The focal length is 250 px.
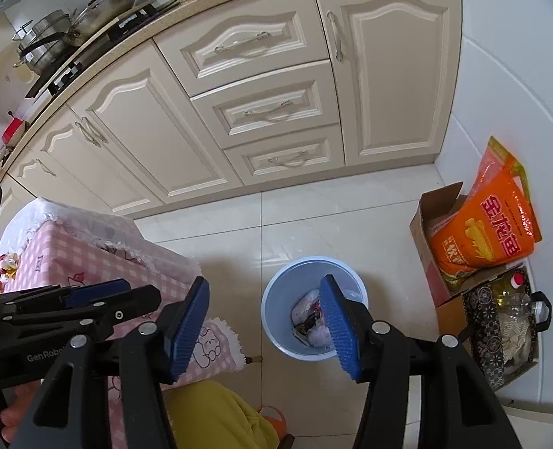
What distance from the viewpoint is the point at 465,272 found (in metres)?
0.567

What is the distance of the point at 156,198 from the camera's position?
1.037m

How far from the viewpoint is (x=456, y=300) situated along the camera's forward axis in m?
0.463

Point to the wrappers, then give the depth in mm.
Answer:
[309, 317], 731 mm

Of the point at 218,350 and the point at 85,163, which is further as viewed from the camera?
the point at 85,163

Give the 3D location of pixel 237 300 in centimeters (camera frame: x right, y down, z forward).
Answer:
(-14.1, 27.9, 86.4)

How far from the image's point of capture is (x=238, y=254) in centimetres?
95.3

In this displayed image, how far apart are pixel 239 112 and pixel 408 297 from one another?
2.588 feet

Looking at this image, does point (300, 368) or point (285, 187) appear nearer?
point (300, 368)

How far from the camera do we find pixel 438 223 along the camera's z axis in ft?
2.263

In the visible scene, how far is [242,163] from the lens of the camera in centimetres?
87.0

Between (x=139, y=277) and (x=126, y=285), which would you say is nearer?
(x=126, y=285)

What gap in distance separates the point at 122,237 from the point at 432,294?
33.93 inches

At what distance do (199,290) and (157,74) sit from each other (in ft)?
2.192

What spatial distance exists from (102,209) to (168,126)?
759mm

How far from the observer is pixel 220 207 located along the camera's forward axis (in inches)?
42.66

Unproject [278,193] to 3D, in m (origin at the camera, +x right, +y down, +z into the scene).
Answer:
(0.010, -0.131, 1.030)

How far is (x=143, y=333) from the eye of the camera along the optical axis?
0.072m
